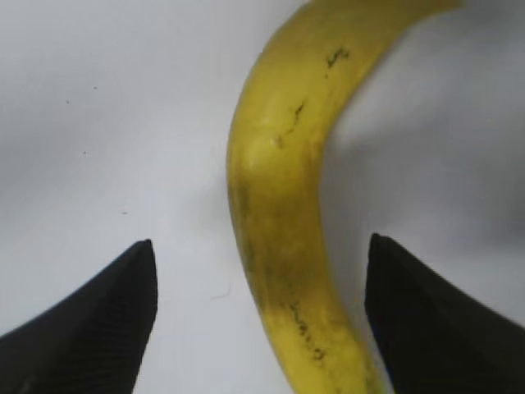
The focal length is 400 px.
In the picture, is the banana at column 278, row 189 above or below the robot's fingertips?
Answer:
Above
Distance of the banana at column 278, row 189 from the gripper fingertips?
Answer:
Approximately 0.026 m
